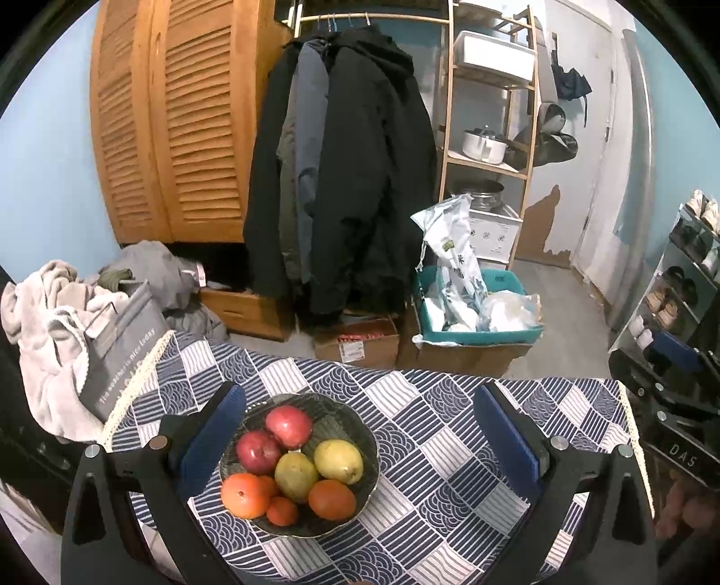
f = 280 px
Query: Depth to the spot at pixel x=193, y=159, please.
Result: 615 millimeters
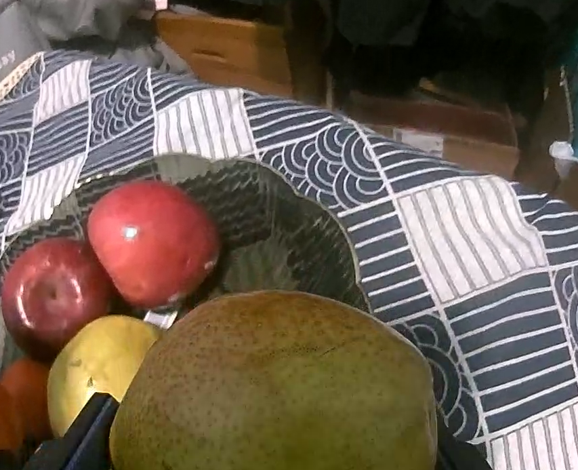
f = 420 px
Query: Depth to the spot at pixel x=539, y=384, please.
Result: 176 millimeters
